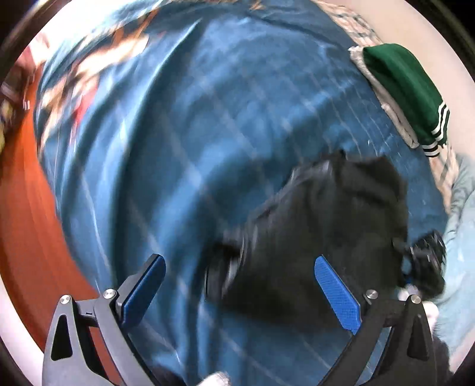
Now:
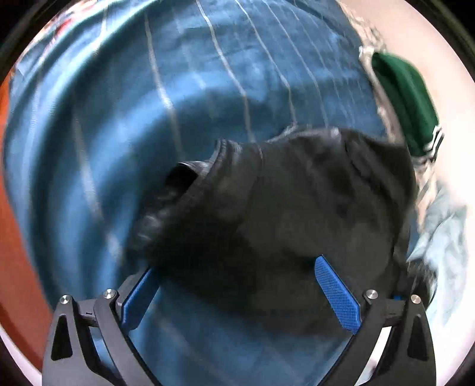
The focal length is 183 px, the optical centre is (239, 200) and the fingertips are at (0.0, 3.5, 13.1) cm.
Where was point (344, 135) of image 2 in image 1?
[334, 167]
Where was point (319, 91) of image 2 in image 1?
[319, 119]
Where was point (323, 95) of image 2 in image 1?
[324, 121]
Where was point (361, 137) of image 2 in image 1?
[348, 163]
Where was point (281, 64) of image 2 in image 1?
[280, 108]
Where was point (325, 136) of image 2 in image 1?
[319, 175]
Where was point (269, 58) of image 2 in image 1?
[267, 108]
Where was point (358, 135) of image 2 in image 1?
[346, 163]
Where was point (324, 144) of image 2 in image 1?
[319, 182]
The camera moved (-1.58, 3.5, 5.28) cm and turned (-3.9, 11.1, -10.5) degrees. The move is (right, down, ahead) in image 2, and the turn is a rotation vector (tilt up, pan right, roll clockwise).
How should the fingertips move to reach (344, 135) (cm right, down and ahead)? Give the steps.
Same point in image 1: (334, 167)
Lens distortion: too large to triangulate
Depth by eye ≈ 14.5 cm
Right of the camera ≈ 10.0 cm
Down from the camera ≈ -6.2 cm
Offset = (right, down, depth) - fingertips = (10.0, -6.2, 14.5) - (0.0, 3.5, 13.1) = (10.0, -9.7, 1.4) cm
Between the fingers? no
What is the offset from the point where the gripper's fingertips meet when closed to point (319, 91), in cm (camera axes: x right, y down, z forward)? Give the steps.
Same point in image 1: (319, 119)
Lens distortion: too large to triangulate
Depth by eye ≈ 21.5 cm
Right of the camera ≈ 11.8 cm
Down from the camera ≈ -16.2 cm
Offset = (right, down, depth) - fingertips = (11.8, -16.2, 21.5) - (0.0, 3.5, 13.1) = (11.8, -19.7, 8.4) cm
Between the fingers? no
